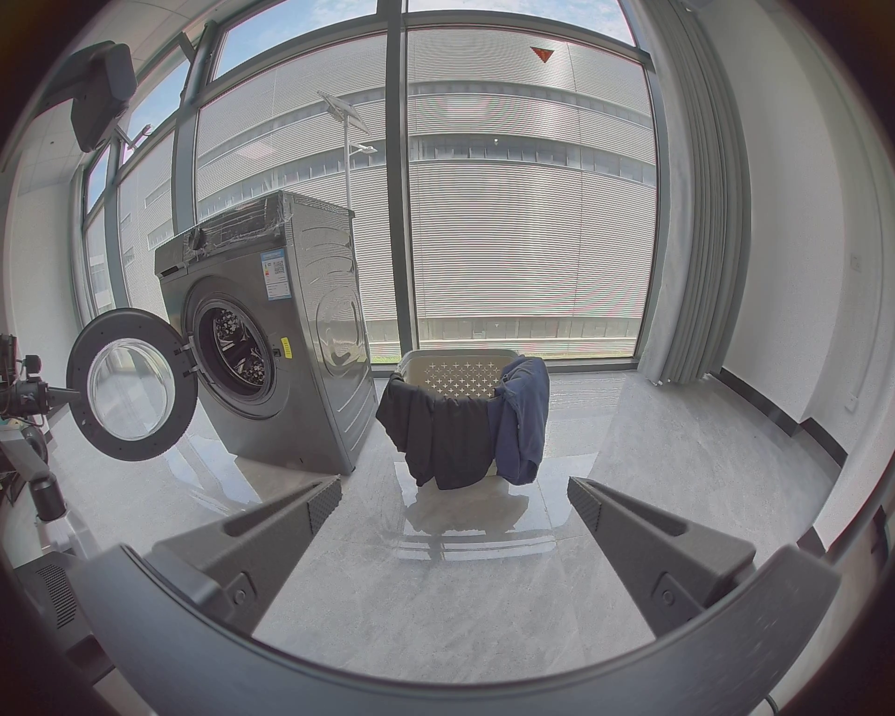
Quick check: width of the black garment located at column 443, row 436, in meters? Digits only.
0.318
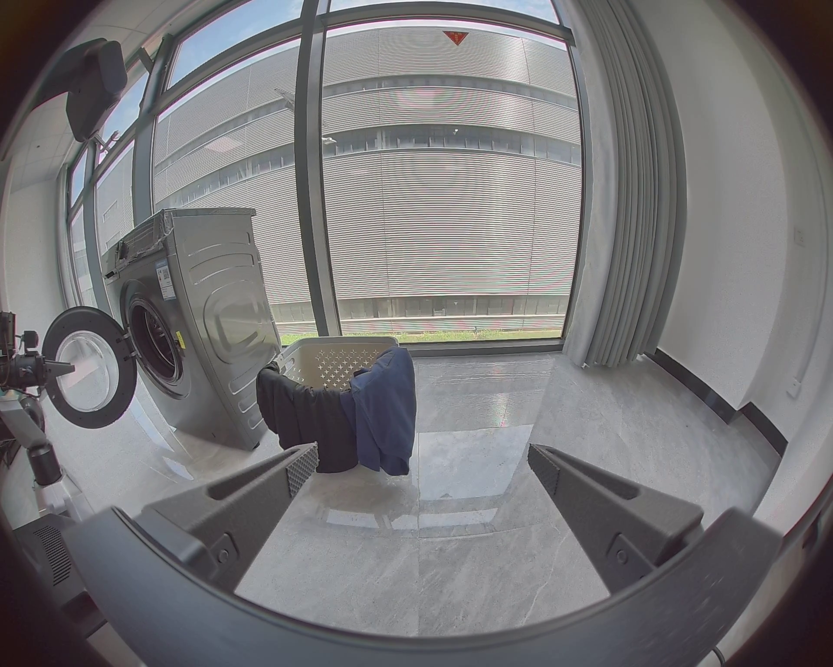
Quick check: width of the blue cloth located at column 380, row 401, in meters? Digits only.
0.181
